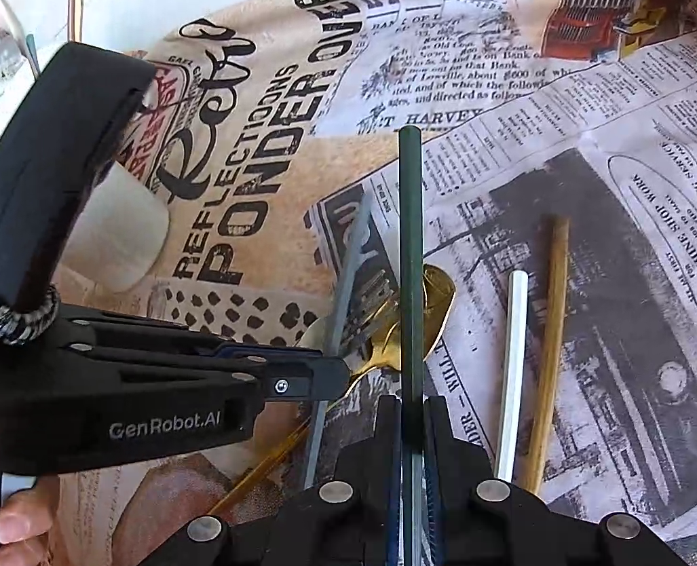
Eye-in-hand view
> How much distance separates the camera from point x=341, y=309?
0.202m.
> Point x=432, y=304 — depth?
0.175m.
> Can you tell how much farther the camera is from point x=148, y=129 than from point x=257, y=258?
0.181m.
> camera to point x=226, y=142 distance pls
0.322m.
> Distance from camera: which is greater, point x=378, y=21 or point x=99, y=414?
Point x=378, y=21.
